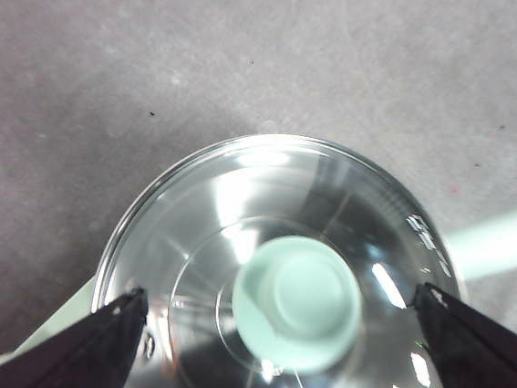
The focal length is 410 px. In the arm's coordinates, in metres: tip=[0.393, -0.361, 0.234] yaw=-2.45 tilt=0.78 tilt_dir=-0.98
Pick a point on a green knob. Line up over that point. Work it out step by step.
Green knob: at (299, 300)
Where the gripper would land: (282, 305)
Offset right in the image ≈ 0.005 m
Offset up in the image ≈ 0.001 m
Image right, in the arm's axes = (cos(yaw), sin(yaw)) = (cos(-2.45), sin(-2.45)) = (-0.770, -0.638)
Image up, in the arm's axes = (-sin(yaw), cos(yaw)) = (0.638, -0.770)
Move = offset right · image right + offset up · image up = 0.005 · (-0.770, -0.638) + 0.001 · (0.638, -0.770) = (-0.003, -0.004) m
Goal = tip + move = (0.393, -0.361) + (-0.003, -0.004) = (0.390, -0.365) m
Distance to move = √((-0.003)² + (-0.004)²) = 0.005 m
Lined up already (within 0.02 m)? 0.005 < 0.02, so yes
